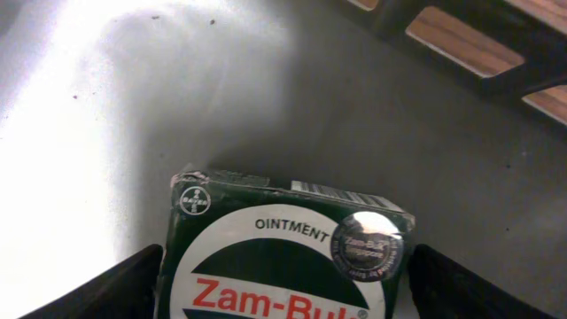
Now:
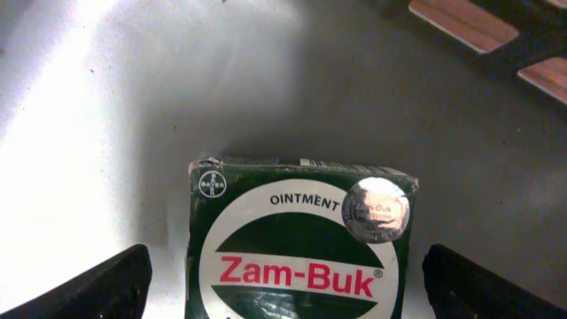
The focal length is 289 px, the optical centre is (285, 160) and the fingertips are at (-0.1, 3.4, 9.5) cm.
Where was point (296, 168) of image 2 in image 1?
[286, 193]
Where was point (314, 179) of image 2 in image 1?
[304, 206]
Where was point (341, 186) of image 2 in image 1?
[332, 217]
